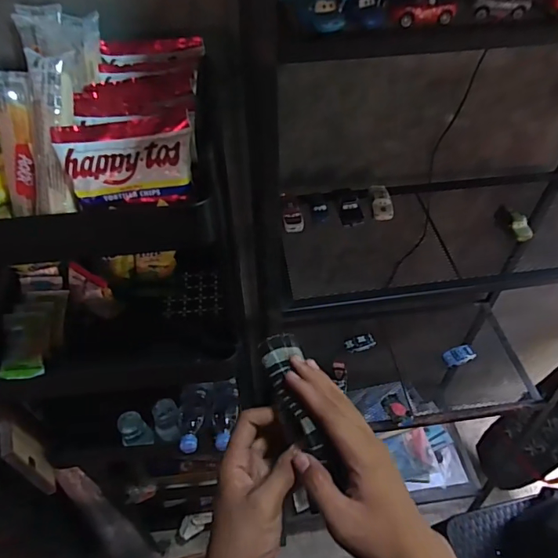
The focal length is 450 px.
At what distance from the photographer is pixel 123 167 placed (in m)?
0.442

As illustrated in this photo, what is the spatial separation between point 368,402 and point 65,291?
2.812ft

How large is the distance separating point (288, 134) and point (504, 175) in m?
0.415

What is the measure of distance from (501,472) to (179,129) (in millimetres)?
1402

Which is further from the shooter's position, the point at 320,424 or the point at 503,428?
the point at 503,428

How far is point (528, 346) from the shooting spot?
1.223m

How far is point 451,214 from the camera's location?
0.867 metres

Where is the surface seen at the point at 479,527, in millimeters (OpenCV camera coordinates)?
(416, 517, 931)

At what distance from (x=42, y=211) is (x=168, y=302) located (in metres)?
0.383

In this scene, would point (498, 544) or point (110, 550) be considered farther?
point (110, 550)

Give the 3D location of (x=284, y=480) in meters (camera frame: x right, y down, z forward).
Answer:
(0.005, 0.155, 0.344)

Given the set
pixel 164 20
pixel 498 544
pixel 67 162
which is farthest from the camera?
pixel 498 544

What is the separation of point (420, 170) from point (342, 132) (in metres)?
0.160

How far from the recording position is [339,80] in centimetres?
66.9

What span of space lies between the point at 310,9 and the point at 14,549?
127.9 centimetres

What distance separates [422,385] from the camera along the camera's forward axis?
130.8cm

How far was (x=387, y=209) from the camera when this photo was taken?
732mm

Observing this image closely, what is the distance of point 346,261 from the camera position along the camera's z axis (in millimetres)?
988

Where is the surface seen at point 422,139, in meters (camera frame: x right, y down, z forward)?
(0.240, -0.232, 0.748)

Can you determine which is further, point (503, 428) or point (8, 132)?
point (503, 428)

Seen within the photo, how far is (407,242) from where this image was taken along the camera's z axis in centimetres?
94.7

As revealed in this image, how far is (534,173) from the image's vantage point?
0.812 meters

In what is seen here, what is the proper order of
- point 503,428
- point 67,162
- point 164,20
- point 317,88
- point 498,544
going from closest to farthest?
point 67,162
point 164,20
point 317,88
point 498,544
point 503,428
